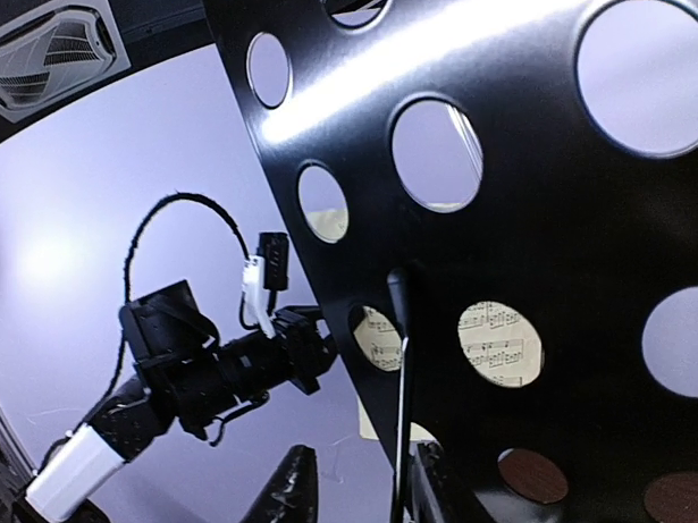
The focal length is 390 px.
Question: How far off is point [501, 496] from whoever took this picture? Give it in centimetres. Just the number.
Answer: 9.7

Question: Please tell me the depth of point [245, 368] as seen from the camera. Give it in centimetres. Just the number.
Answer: 32.1

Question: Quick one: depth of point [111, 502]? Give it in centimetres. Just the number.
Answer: 49.7

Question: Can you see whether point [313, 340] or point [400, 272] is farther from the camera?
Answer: point [313, 340]

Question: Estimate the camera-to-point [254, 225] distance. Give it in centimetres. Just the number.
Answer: 57.9

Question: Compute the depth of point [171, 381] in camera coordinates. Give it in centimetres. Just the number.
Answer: 29.8

